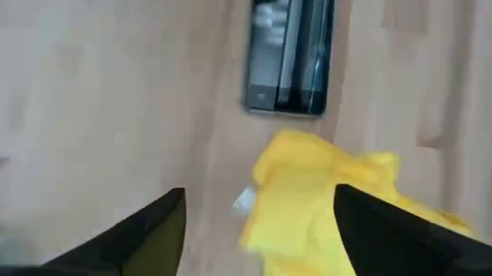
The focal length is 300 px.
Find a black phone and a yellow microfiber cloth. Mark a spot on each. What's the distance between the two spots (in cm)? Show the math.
Black phone: pixel (292, 6), depth ≈ 26.9 cm
Yellow microfiber cloth: pixel (294, 216), depth ≈ 22.0 cm
Difference in the image plane ≈ 17.7 cm
Depth difference = 26.9 − 22.0 = 4.9 cm
Distance = √(difference in the image plane² + depth difference²) = √(17.7² + 4.9²) = 18.4 cm
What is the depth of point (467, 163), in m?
0.271
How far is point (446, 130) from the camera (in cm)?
27.2
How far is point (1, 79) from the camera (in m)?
0.267
